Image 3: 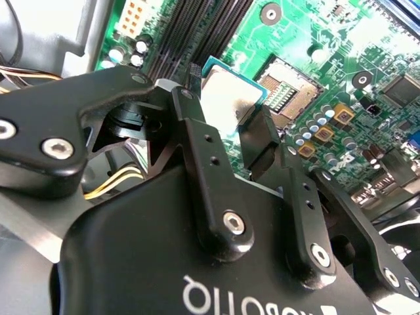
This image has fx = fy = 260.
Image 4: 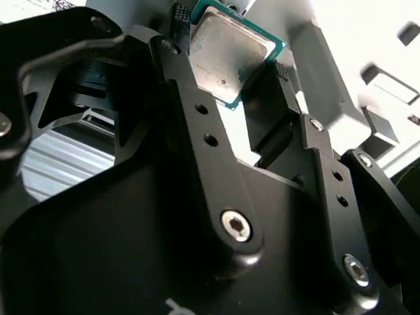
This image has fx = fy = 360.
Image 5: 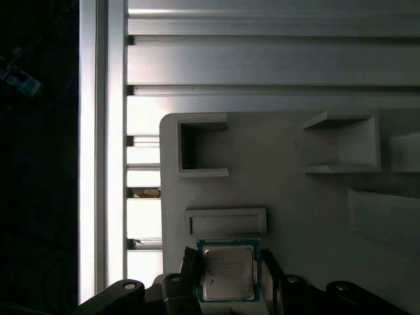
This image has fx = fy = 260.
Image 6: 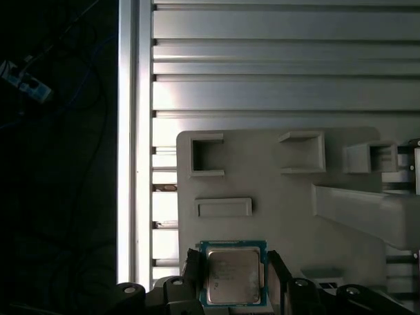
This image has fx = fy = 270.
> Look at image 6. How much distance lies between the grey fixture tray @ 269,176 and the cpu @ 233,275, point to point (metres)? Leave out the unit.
0.156
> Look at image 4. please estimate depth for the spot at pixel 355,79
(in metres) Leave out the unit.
0.354
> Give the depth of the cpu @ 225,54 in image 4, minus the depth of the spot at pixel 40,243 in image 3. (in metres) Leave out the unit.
0.081
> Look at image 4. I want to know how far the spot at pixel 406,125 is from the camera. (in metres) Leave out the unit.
0.401
